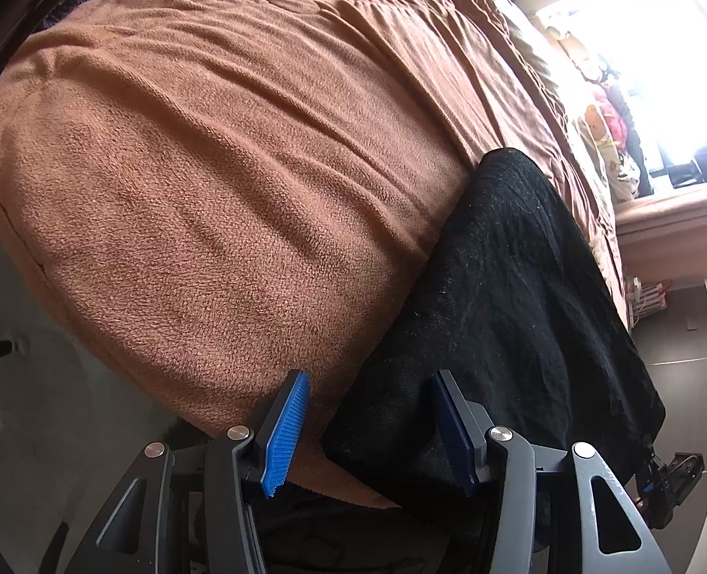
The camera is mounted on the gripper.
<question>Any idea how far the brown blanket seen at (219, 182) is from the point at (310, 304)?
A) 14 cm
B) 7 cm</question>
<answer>B</answer>
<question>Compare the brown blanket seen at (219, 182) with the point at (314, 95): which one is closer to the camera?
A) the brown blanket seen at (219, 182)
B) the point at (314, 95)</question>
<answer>A</answer>
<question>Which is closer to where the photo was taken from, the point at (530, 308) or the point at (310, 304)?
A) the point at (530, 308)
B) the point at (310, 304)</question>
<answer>B</answer>
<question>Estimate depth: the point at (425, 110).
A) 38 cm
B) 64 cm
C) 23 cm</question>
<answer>C</answer>
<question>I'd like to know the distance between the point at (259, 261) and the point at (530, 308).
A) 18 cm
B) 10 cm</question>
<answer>A</answer>
